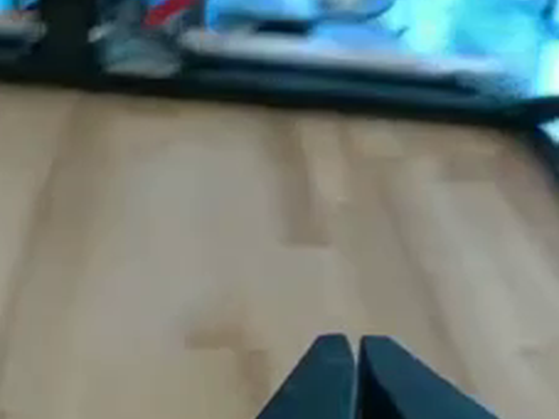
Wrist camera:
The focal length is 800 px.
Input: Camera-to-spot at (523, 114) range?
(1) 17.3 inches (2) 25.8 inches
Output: 2
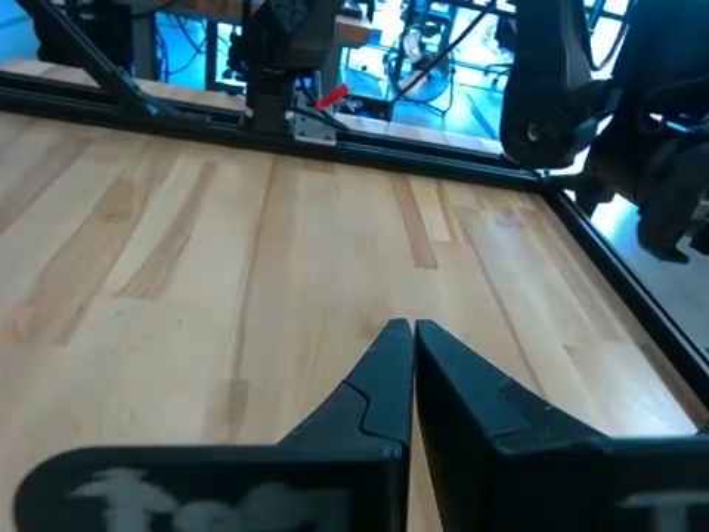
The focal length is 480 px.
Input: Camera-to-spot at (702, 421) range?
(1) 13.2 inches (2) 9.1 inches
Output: 1
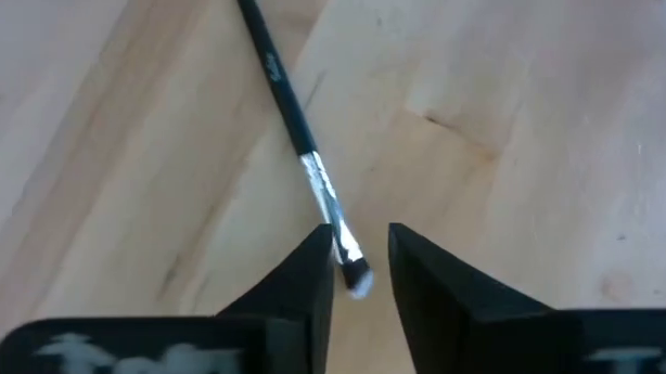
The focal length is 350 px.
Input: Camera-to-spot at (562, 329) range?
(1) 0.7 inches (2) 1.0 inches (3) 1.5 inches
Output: 3
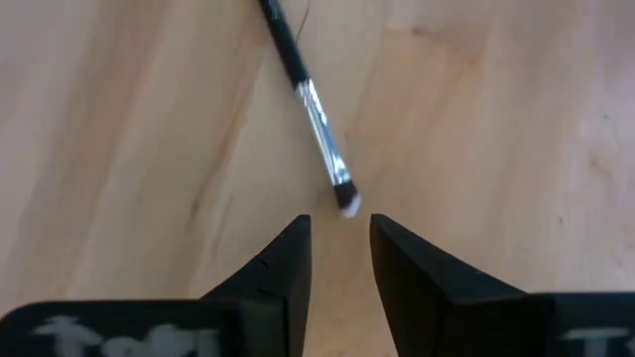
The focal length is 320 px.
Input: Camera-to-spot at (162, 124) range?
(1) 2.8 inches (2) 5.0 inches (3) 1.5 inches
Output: 2
